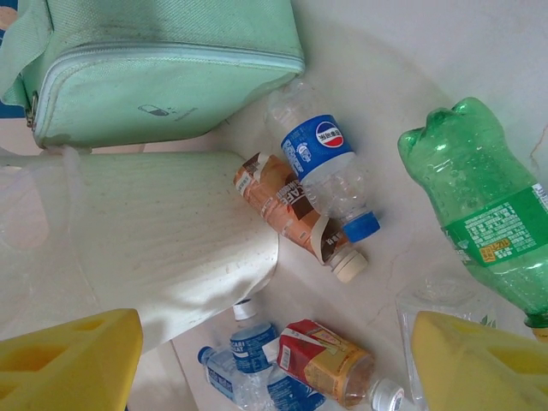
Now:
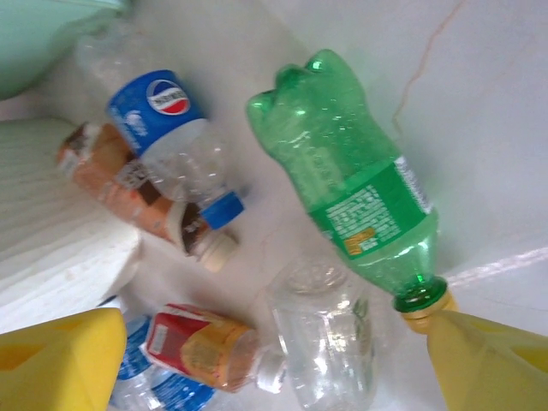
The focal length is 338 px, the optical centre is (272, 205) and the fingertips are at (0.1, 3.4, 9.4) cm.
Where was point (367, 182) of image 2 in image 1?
[504, 199]
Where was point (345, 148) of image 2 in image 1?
[485, 172]
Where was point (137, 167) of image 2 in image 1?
[294, 188]
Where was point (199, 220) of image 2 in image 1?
[338, 235]
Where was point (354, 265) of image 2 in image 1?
[485, 276]
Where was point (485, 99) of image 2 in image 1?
out of view
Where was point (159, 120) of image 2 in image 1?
[321, 150]
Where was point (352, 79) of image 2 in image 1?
[493, 119]
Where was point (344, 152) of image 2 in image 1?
[484, 176]
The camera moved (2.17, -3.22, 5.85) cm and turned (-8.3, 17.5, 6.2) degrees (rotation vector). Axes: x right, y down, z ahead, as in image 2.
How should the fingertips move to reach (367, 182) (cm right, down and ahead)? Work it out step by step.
Same point in image 1: (504, 199)
Lens distortion: small
With the camera's turn undone = (504, 199) rotated by (8.3, -17.5, -6.2) degrees = (373, 137)
Shift in y = 137 - 182 = -45 px
Pixels from centre = 137 - 205 = -68 px
Depth = (focal length * move down - pixels from centre * move ahead) / shift = (338 * (-3.22) - (-68) * 5.85) / (-45) = (-1088.36 - (-397.8)) / (-45) = -690.56 / (-45) = 15.3 cm
Right of the camera = (x - centre x) * depth / focal length = (367 - 272) * 15.3 / 338 = 4.3 cm
Down from the camera = (y - centre y) * depth / focal length = (182 - 205) * 15.3 / 338 = -1.0 cm
Offset = (right, down, depth) - fingertips = (4.3, -1.0, 15.3) - (0.1, 3.4, 9.4) = (4.2, -4.4, 5.9) cm
If I closed now, would that point be between the fingertips? no
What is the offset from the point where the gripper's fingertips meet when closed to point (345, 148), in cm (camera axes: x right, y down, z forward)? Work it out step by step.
Same point in image 1: (485, 172)
Lens distortion: small
With the camera's turn undone = (485, 172) rotated by (8.3, -17.5, -6.2) degrees = (358, 113)
Shift in y = 113 - 148 = -35 px
Pixels from centre = 113 - 205 = -92 px
Depth = (focal length * move down - pixels from centre * move ahead) / shift = (338 * (-3.22) - (-92) * 5.85) / (-35) = (-1088.36 - (-538.2)) / (-35) = -550.16 / (-35) = 15.7 cm
Right of the camera = (x - centre x) * depth / focal length = (345 - 272) * 15.7 / 338 = 3.4 cm
Down from the camera = (y - centre y) * depth / focal length = (148 - 205) * 15.7 / 338 = -2.6 cm
Offset = (right, down, depth) - fingertips = (3.4, -2.6, 15.7) - (0.1, 3.4, 9.4) = (3.3, -6.0, 6.3) cm
If I closed now, would that point be between the fingertips? no
